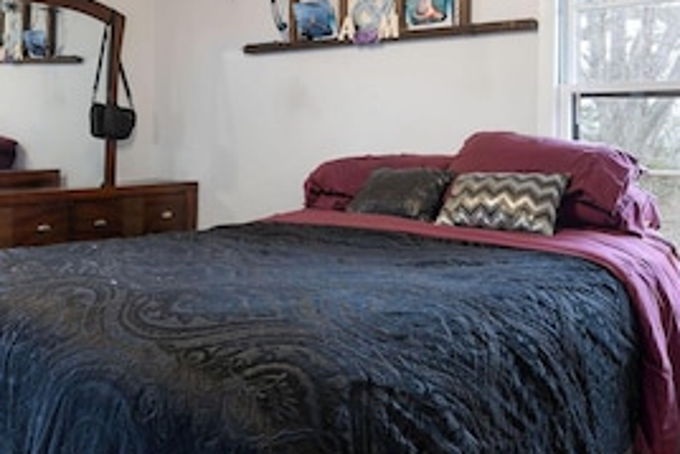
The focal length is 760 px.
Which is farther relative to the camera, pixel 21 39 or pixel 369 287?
pixel 21 39

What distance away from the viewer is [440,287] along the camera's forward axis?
1.74 meters

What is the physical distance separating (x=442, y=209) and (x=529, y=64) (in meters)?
0.82

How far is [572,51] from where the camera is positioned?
311cm

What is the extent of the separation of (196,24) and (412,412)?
3.53 meters

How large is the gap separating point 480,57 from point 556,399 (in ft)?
6.39

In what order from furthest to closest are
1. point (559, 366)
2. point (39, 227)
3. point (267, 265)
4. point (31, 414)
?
point (39, 227), point (267, 265), point (559, 366), point (31, 414)

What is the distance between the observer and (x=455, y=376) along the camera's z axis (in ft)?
4.62

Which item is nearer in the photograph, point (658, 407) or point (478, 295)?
point (478, 295)

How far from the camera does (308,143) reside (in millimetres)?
3923

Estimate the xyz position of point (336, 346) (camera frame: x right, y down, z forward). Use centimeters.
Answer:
(-1, 19, 131)

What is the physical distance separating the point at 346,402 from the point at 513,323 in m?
0.58

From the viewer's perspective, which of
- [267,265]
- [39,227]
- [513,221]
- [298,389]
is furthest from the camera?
[39,227]

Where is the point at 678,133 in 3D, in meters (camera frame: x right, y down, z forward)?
(1.27, -0.37, 2.92)

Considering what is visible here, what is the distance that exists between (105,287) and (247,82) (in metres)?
2.66

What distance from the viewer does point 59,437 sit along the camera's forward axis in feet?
4.42

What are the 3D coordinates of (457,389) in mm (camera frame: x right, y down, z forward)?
(204, 279, 1393)

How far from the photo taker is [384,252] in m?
2.27

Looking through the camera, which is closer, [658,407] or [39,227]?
[658,407]

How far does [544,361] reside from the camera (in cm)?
165

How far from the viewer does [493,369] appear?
1.51 meters

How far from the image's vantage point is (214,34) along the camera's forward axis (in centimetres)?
424

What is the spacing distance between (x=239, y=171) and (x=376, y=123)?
3.24 feet
